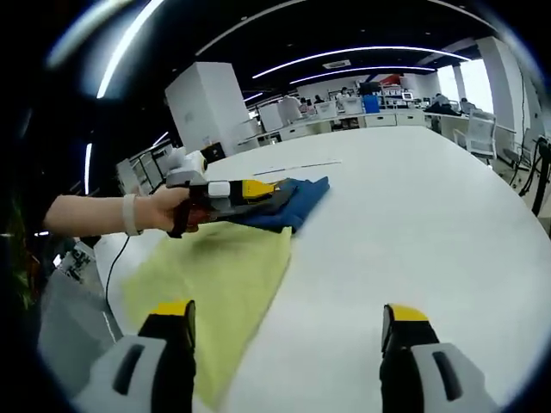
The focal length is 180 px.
Q1. What's nearer the camera in this picture, the garment at (x=219, y=275) or the spot at (x=207, y=261)?
A. the garment at (x=219, y=275) B. the spot at (x=207, y=261)
A1. A

Q2. How far off is the table at (x=413, y=224) from whoever took this picture?
A. 14 centimetres B. 19 centimetres C. 27 centimetres D. 10 centimetres
A2. B

Q3. For the spot at (x=205, y=141) and the spot at (x=181, y=292), whose distance to the camera is larger?
A. the spot at (x=181, y=292) B. the spot at (x=205, y=141)
A3. B

Q4. How much distance separates the camera from the spot at (x=300, y=281)?
A. 18 centimetres B. 9 centimetres C. 5 centimetres
A4. A

Q5. Which is nearer to us in this shot, the spot at (x=185, y=198) or the spot at (x=427, y=265)?
A. the spot at (x=185, y=198) B. the spot at (x=427, y=265)
A5. B

Q6. How far from the camera would you say the spot at (x=171, y=257) is?
A. 16 centimetres B. 9 centimetres C. 29 centimetres
A6. C

